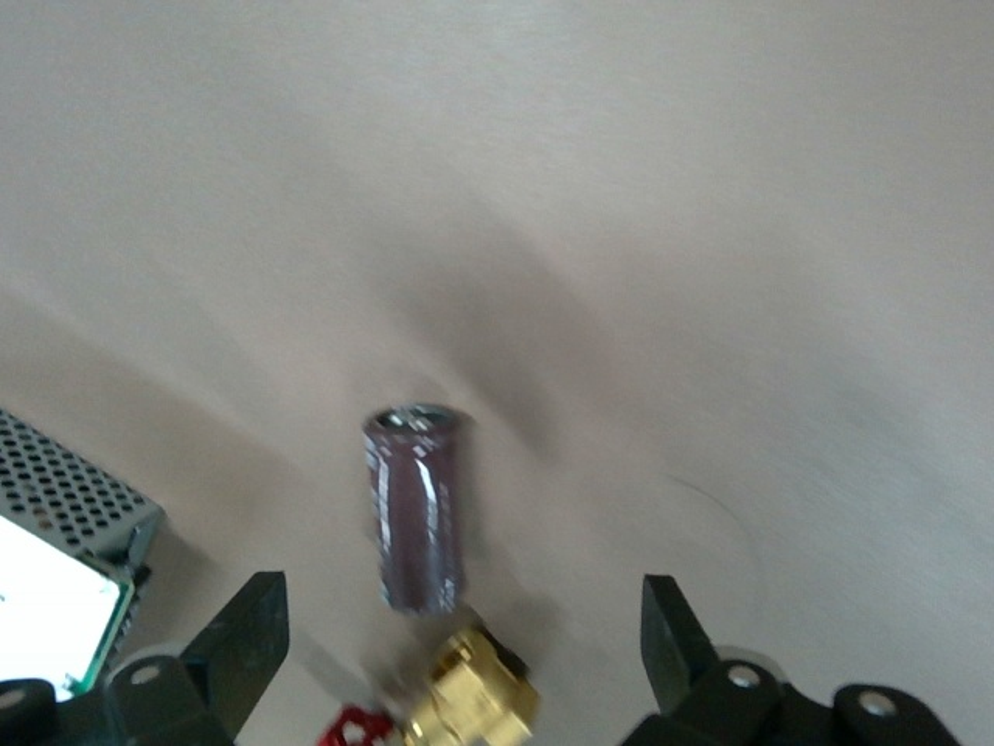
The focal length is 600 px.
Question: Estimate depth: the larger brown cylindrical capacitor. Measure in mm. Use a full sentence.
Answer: The larger brown cylindrical capacitor sits 177 millimeters from the camera.

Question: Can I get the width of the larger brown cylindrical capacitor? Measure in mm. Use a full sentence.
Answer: The larger brown cylindrical capacitor is approximately 25 millimeters in width.

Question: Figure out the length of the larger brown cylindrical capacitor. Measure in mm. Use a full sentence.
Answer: Based on the photo, the length of the larger brown cylindrical capacitor is estimated at 65 millimeters.

